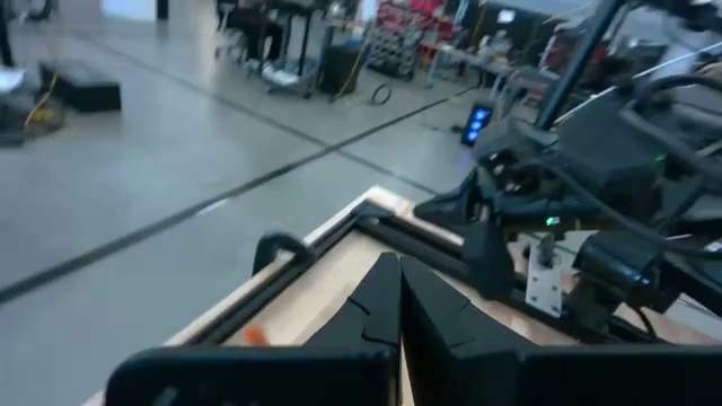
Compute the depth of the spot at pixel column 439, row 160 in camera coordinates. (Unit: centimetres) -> Approximately 349.2 centimetres.
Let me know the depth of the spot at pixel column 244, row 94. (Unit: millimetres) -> Approximately 3762 millimetres.
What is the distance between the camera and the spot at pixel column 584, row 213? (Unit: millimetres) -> Approximately 301 millimetres.
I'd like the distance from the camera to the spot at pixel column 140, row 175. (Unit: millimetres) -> Approximately 2117 millimetres.
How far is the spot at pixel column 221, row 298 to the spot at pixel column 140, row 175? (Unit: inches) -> Approximately 43.1 inches.
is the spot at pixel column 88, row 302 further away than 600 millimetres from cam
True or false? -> True.
